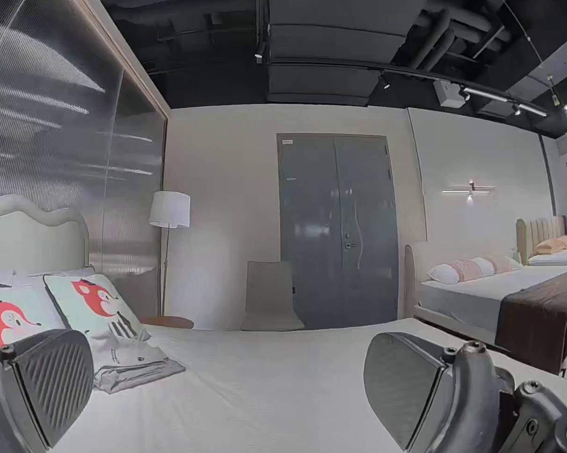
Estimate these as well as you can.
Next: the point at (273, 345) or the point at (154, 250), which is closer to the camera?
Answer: The point at (273, 345)
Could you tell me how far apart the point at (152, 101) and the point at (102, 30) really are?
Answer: 120 centimeters
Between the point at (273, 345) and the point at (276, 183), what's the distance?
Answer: 215 centimeters
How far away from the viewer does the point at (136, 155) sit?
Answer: 216 centimeters
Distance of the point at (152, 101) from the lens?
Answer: 247 centimeters
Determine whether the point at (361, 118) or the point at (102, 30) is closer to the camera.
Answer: The point at (102, 30)
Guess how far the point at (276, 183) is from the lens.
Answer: 302 centimeters
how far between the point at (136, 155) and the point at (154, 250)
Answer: 103 centimeters
